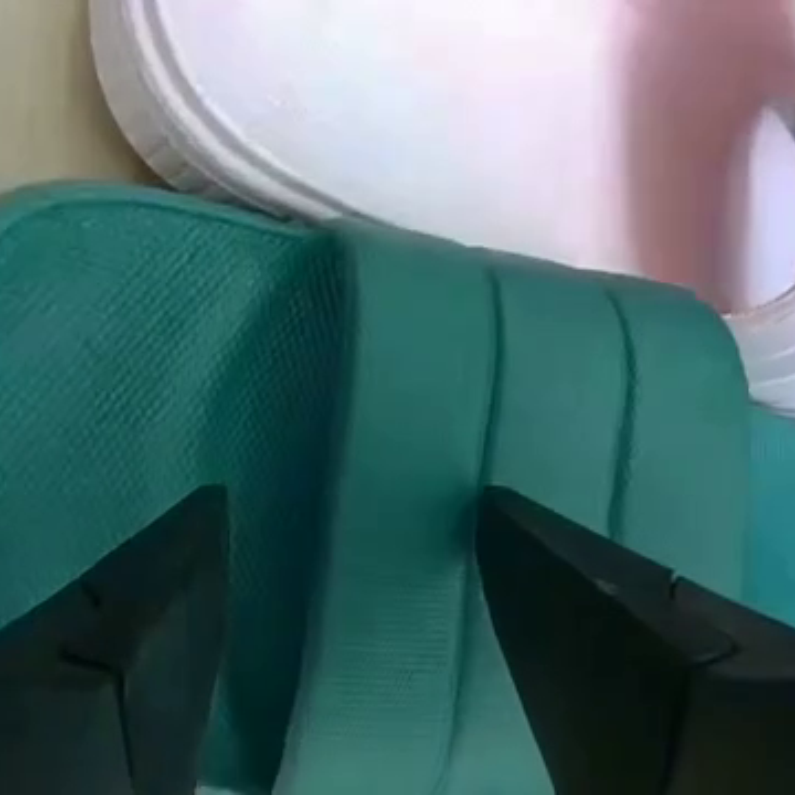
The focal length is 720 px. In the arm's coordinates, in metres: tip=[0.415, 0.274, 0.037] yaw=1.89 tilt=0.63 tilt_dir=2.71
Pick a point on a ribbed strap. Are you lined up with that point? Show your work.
Ribbed strap: at (528, 398)
Going straight down, the gripper lands at: (372, 519)
Gap right in the image ≈ 0.020 m
Gap up in the image ≈ 0.019 m
Image right, in the arm's axes = (cos(yaw), sin(yaw)) = (cos(1.89), sin(1.89)) = (-0.314, 0.949)
Image up, in the arm's axes = (-sin(yaw), cos(yaw)) = (-0.949, -0.314)
Move = gap right × image right + gap up × image up = 0.020 × (-0.314, 0.949) + 0.019 × (-0.949, -0.314) = (-0.024, 0.013) m
New position = tip + move = (0.415, 0.274) + (-0.024, 0.013) = (0.391, 0.287) m
Length of the move = √((-0.024)² + 0.013²) = 0.027 m
Lined up (within 0.02 m)? 0.027 ≥ 0.02, so no
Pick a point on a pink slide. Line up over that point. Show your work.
Pink slide: at (484, 133)
Going straight down, the gripper lands at: (372, 519)
Gap right in the image ≈ 0.045 m
Gap up in the image ≈ 0.081 m
Image right, in the arm's axes = (cos(yaw), sin(yaw)) = (cos(1.89), sin(1.89)) = (-0.314, 0.949)
Image up, in the arm's axes = (-sin(yaw), cos(yaw)) = (-0.949, -0.314)
Move = gap right × image right + gap up × image up = 0.045 × (-0.314, 0.949) + 0.081 × (-0.949, -0.314) = (-0.091, 0.017) m
New position = tip + move = (0.415, 0.274) + (-0.091, 0.017) = (0.324, 0.291) m
Length of the move = √((-0.091)² + 0.017²) = 0.093 m
Lined up before moving (within 0.02 m)? 0.093 ≥ 0.02, so no
